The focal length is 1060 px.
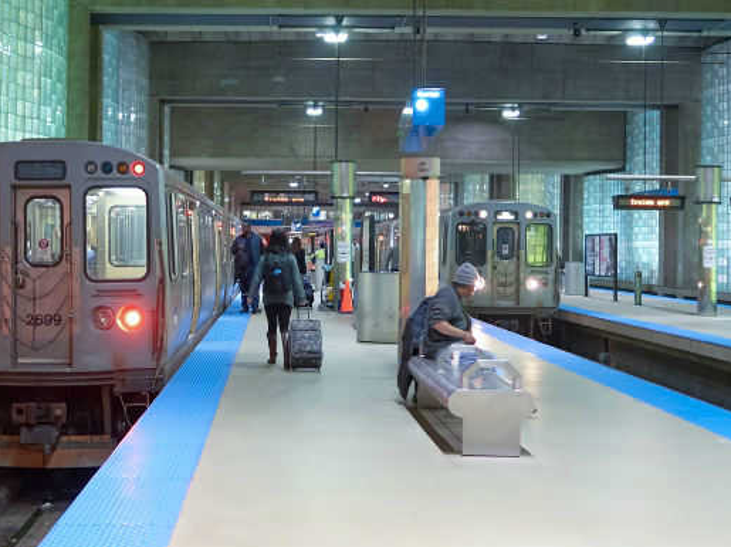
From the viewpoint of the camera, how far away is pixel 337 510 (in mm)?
5589

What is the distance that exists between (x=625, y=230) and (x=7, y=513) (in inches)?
1225

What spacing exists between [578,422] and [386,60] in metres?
19.6

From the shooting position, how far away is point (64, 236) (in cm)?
934

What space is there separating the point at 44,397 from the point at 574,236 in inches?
1305

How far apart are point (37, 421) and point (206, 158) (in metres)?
21.4

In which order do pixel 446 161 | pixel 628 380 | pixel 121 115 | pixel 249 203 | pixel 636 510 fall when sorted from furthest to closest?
pixel 249 203 → pixel 446 161 → pixel 121 115 → pixel 628 380 → pixel 636 510

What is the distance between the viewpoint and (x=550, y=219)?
75.5 feet

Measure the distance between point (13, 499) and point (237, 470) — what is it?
4.03m

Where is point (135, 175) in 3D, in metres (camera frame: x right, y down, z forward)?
(-2.09, -0.89, 9.51)

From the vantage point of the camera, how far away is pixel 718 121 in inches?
1209

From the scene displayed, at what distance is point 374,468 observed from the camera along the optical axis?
6.73 m

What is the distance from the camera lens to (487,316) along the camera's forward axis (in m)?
23.0

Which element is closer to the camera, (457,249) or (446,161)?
(457,249)

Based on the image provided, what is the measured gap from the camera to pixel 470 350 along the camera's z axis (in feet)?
26.2

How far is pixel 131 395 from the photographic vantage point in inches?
378

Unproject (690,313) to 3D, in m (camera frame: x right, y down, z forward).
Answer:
(6.45, 0.78, 22.22)

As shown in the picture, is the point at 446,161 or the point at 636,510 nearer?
the point at 636,510

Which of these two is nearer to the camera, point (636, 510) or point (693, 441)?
point (636, 510)

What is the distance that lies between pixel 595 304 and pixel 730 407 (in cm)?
1029

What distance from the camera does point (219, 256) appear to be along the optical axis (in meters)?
20.2

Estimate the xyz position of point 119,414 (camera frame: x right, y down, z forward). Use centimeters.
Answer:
(-228, 131, 974)

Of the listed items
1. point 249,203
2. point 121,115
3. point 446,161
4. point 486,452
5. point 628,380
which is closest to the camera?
point 486,452
